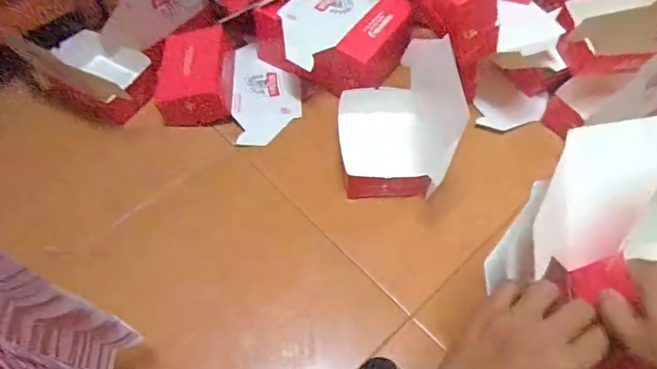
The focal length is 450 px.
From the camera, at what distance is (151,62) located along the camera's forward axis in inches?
31.12

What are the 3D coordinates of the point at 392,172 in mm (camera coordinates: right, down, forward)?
(95, -17, 658)

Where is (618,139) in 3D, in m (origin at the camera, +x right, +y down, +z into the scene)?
(0.233, -0.036, 0.360)

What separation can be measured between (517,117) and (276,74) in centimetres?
44.8

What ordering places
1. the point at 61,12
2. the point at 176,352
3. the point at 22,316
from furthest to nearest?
the point at 61,12, the point at 176,352, the point at 22,316

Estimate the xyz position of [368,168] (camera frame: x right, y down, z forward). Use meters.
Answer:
(0.059, -0.024, 0.665)

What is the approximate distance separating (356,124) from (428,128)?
11.4 centimetres

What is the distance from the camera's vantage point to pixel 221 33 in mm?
812

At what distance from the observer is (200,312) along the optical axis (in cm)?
62.1

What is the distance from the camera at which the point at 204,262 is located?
61.8 cm

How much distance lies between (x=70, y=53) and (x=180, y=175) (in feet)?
1.080

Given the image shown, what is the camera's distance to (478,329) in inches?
13.35

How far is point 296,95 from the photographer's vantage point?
82.7cm

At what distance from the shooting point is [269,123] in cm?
78.8

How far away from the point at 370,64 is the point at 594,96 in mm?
355

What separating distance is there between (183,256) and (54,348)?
217 mm

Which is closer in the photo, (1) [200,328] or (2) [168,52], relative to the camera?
(1) [200,328]

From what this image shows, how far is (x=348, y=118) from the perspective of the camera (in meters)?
0.719

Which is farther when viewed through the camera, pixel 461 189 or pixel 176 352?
pixel 461 189

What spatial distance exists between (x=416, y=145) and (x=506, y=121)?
0.674ft

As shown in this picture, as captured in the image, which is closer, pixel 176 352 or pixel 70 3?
pixel 176 352

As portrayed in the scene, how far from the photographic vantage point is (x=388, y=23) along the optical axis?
0.764 metres

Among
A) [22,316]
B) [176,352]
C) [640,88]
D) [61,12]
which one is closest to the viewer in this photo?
[22,316]
